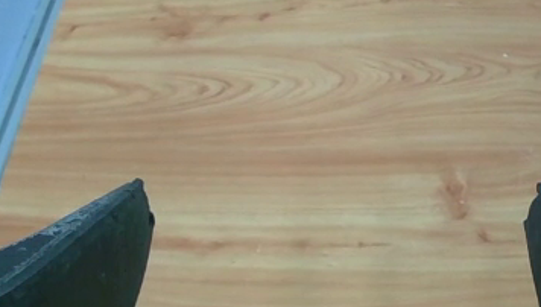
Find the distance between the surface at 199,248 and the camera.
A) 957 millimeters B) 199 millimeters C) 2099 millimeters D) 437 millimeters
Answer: D
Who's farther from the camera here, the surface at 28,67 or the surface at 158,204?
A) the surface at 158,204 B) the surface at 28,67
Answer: B
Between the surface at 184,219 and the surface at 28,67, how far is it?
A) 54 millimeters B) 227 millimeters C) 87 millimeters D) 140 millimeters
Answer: B
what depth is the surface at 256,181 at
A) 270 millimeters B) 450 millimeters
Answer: B
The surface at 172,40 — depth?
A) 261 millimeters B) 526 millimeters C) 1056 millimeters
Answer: B
